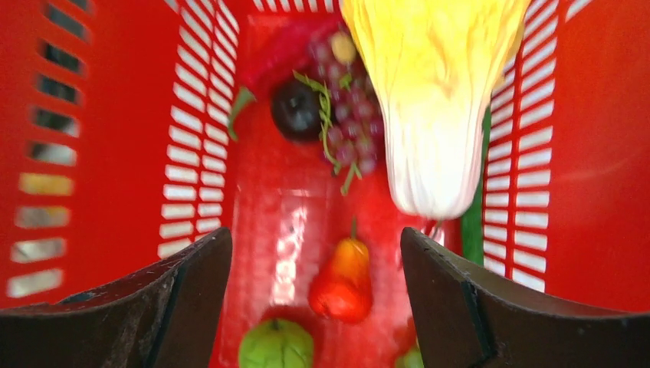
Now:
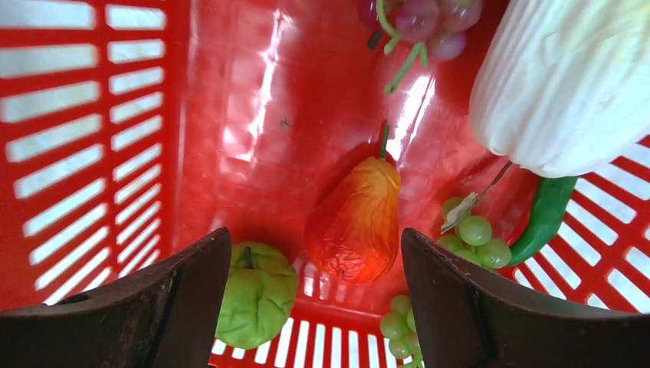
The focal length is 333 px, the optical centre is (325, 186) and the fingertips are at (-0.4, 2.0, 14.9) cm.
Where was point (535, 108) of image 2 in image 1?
[409, 179]
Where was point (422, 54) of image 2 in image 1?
[356, 171]
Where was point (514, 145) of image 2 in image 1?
[413, 201]
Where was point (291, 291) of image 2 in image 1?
[308, 346]
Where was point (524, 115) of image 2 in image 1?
[408, 184]
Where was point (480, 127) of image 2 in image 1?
[395, 198]
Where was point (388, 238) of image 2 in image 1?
[362, 287]
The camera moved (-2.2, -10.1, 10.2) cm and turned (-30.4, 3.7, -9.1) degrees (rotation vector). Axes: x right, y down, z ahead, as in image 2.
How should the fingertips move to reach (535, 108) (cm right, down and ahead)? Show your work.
Match in image 1: (409, 179)
Lens distortion: small
Without the rotation = (409, 179) rotated by (30.4, -3.7, 9.1) degrees = (413, -1)
Shift in x = 413 - 535 = -122 px
Pixels from centre = 413 - 325 = 88 px
Depth = (focal length · move right - pixels from centre · move ahead) / shift = (333 · (-2.2) - 88 · 10.2) / (-122) = (-732.6 - 897.6) / (-122) = -1630.2 / (-122) = 13.4 cm
Right of the camera ≈ 8.6 cm
Down from the camera ≈ -3.2 cm
Offset = (right, down, depth) - fingertips = (8.6, -3.2, 13.4) - (-0.4, 2.0, 14.9) = (9.0, -5.2, -1.5) cm
Is that point where the fingertips would close? no
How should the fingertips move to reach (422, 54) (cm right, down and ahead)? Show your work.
Match in image 1: (356, 171)
Lens distortion: small
Without the rotation = (356, 171) rotated by (30.4, -3.7, 9.1) degrees = (356, -24)
Shift in y = -24 - 54 = -78 px
Pixels from centre = -24 - 186 = -210 px
Depth = (focal length · move down - pixels from centre · move ahead) / shift = (333 · (-10.1) - (-210) · 10.2) / (-78) = (-3363.3 - (-2142)) / (-78) = -1221.3 / (-78) = 15.7 cm
Right of the camera = (x - centre x) · depth / focal length = (422 - 325) · 15.7 / 333 = 4.6 cm
Down from the camera = (y - centre y) · depth / focal length = (54 - 186) · 15.7 / 333 = -6.2 cm
Offset = (right, down, depth) - fingertips = (4.6, -6.2, 15.7) - (-0.4, 2.0, 14.9) = (5.0, -8.2, 0.8) cm
Is that point where the fingertips would close? no
